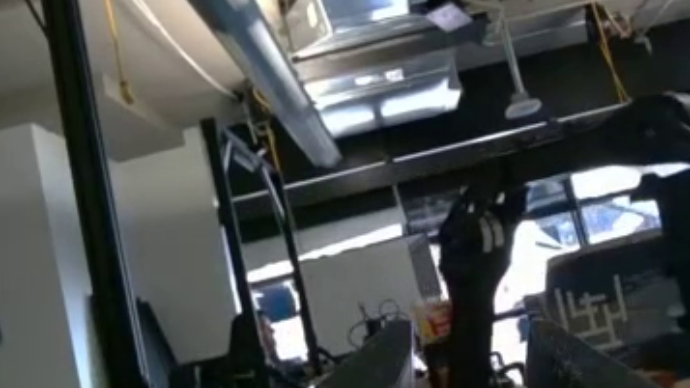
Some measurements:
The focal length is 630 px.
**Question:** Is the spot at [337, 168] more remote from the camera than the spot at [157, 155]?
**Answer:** Yes

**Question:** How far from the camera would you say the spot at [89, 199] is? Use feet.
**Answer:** Roughly 2.2ft from the viewpoint.

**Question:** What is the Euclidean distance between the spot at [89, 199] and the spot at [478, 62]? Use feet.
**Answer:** My estimate is 12.1ft.

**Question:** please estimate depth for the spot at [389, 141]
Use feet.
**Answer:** 13.9ft, roughly.

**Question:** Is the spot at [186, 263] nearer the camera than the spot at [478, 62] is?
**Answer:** Yes

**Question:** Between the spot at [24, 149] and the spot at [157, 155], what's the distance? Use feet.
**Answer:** The distance is about 2.1ft.

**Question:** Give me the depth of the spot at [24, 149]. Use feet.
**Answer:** It's roughly 10.6ft from the lens.

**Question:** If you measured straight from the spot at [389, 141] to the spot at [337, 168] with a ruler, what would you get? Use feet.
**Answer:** 1.3ft or so.

